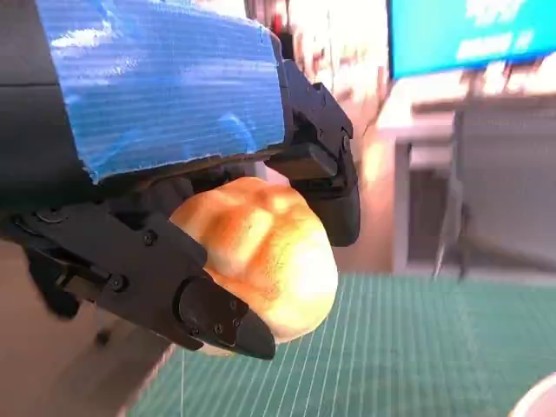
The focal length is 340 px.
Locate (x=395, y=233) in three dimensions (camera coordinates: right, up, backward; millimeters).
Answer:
(504, -96, -1443)

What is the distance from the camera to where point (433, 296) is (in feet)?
1.15

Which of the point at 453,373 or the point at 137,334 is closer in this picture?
the point at 453,373

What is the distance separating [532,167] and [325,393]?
0.80 metres

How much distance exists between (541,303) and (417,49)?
863 millimetres

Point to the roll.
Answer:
(261, 253)

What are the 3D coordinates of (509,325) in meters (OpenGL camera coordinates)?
(0.209, -0.103, -0.303)

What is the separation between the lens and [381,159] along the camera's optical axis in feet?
10.73

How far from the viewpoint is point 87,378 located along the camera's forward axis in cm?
121.7

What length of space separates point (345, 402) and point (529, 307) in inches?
8.21

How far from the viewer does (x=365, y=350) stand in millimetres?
295

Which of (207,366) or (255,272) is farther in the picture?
(207,366)

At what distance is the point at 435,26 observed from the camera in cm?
94.6

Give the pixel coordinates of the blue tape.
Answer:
(164, 77)

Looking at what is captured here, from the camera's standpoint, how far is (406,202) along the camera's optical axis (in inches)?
53.78

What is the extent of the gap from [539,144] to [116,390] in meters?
1.44

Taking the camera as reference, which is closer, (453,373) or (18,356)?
(453,373)

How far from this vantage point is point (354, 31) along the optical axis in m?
2.83

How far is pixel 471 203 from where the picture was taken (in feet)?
2.98
